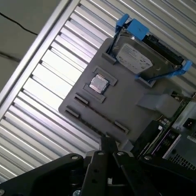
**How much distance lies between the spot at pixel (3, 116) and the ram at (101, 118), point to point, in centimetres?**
about 23.2 cm

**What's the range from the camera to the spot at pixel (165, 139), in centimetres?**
about 36.4 cm

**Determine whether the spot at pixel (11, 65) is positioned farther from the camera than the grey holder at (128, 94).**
yes

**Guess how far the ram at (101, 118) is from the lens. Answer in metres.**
about 0.371 m

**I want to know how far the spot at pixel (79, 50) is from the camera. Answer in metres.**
about 0.372 m

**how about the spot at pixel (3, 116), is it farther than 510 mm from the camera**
no

